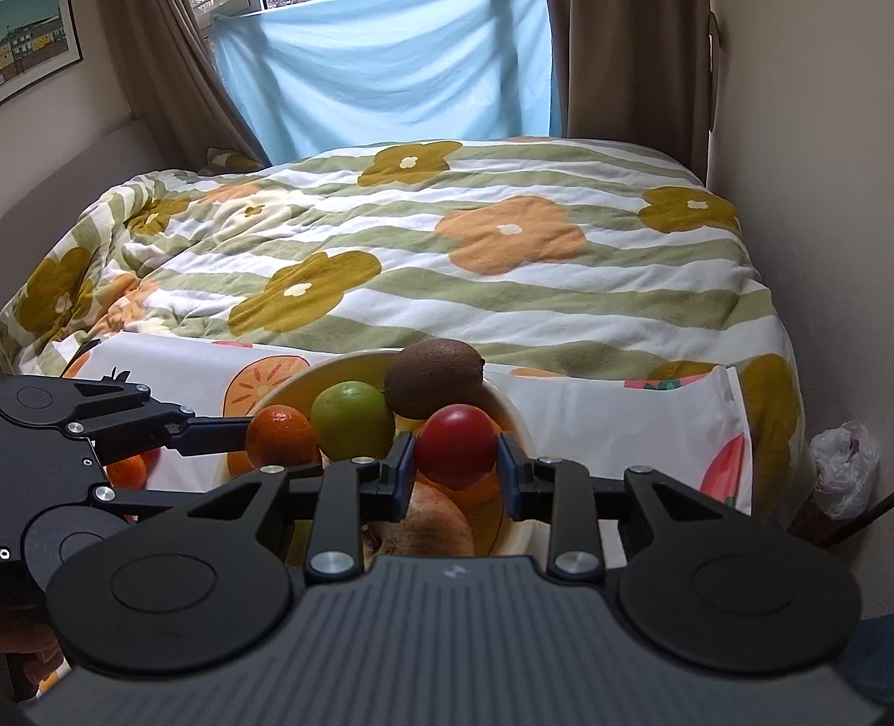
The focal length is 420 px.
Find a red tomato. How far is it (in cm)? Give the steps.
Location: (457, 439)
Opposite edges: (452, 489), (460, 403)
Span in pixels = sqrt((460 - 452)^2 + (489 - 403)^2) = 86 px
True span ≈ 3.0 cm
Distance = focal length * true span / span in pixels = 420 * 3.0 / 86 = 14.7 cm
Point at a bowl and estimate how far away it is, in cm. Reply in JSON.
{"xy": [498, 535], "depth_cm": 20.5}
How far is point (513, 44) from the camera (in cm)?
113.5
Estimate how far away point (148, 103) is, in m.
1.209
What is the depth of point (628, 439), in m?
0.252
